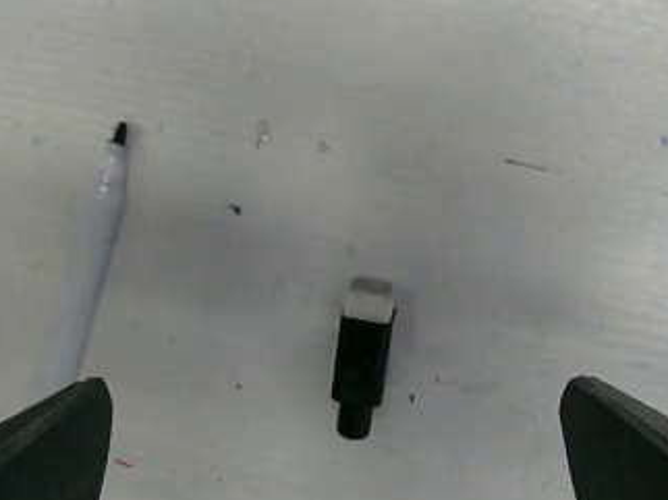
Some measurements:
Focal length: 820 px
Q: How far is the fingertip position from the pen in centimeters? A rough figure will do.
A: roughly 9 centimeters
